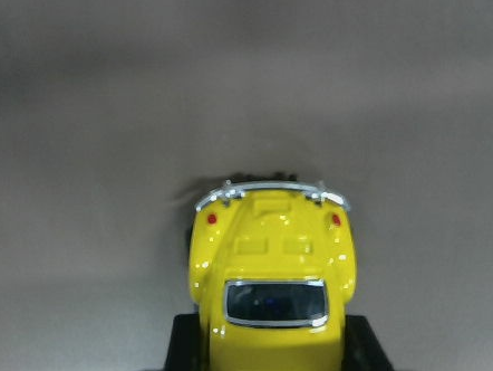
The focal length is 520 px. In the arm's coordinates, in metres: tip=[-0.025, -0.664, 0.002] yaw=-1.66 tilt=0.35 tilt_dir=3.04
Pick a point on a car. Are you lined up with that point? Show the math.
Car: pixel (271, 262)
Spot straight below the gripper: (265, 314)
Offset right in the picture ≈ 0.000 m
Offset up in the picture ≈ 0.039 m
Picture right, in the arm's axes = (cos(yaw), sin(yaw)) = (cos(-1.66), sin(-1.66)) = (-0.089, -0.996)
Picture up, in the arm's axes = (-sin(yaw), cos(yaw)) = (0.996, -0.089)
Move = offset right × picture right + offset up × picture up = 0.000 × (-0.089, -0.996) + 0.039 × (0.996, -0.089) = (0.039, -0.003) m
New position = tip + move = (-0.025, -0.664) + (0.039, -0.003) = (0.014, -0.667) m
Distance to move = √(0.039² + (-0.003)²) = 0.039 m
Lined up (within 0.02 m)? 0.039 ≥ 0.02, so no
